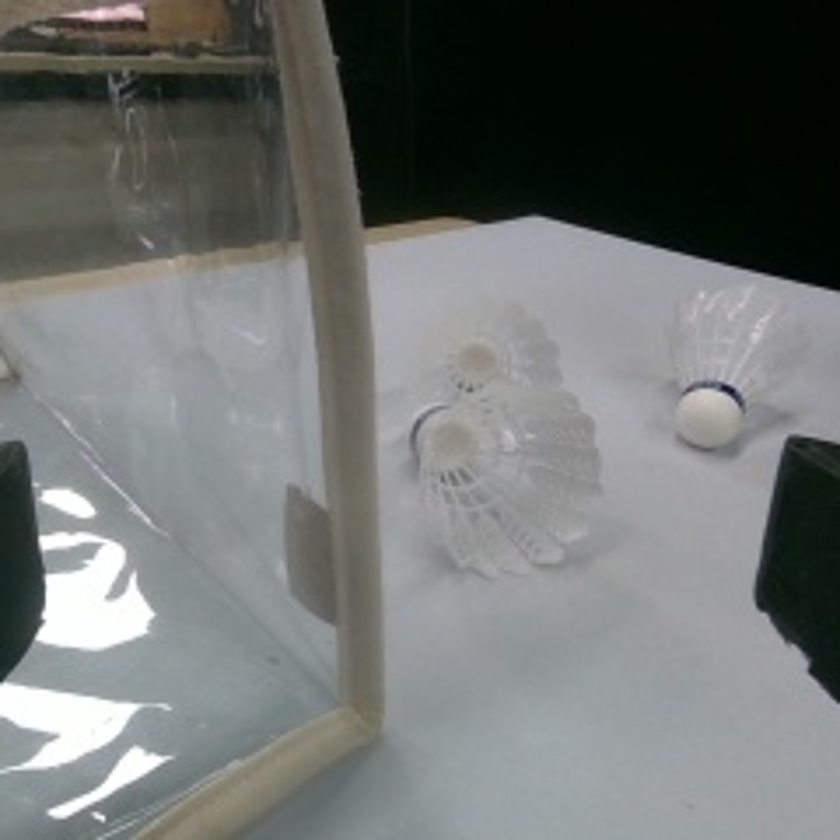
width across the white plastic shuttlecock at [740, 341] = 5 centimetres
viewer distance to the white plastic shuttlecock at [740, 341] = 34 centimetres
